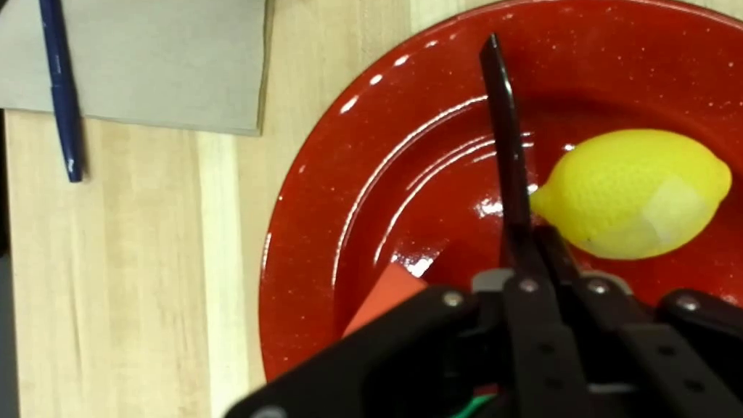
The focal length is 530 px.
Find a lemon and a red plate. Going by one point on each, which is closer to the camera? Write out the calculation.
Lemon: at (630, 197), depth ≈ 16.6 cm
Red plate: at (627, 60), depth ≈ 19.5 cm
Compare the depths: 16.6 < 19.5
Closer to the camera: lemon
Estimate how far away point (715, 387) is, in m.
0.087
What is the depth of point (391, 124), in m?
0.224
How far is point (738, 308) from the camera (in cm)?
11.8
